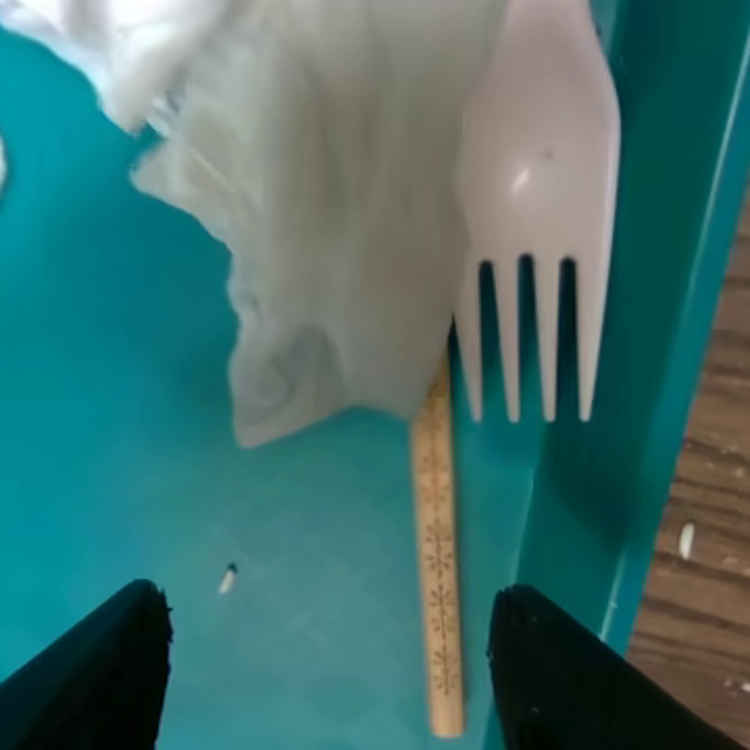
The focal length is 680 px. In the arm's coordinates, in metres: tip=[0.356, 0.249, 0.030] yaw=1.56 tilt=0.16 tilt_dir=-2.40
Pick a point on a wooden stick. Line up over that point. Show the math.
Wooden stick: pixel (438, 544)
Going straight down, the gripper lands at: (346, 510)
Gap right in the image ≈ 0.016 m
Gap up in the image ≈ -0.005 m
Image right, in the arm's axes = (cos(yaw), sin(yaw)) = (cos(1.56), sin(1.56)) = (0.011, 1.000)
Image up, in the arm's axes = (-sin(yaw), cos(yaw)) = (-1.000, 0.011)
Move = gap right × image right + gap up × image up = 0.016 × (0.011, 1.000) + (-0.005) × (-1.000, 0.011) = (0.005, 0.016) m
Goal = tip + move = (0.356, 0.249) + (0.005, 0.016) = (0.361, 0.265) m
Distance to move = √(0.005² + 0.016²) = 0.017 m
Lined up before moving (within 0.02 m)? 0.017 < 0.02, so yes
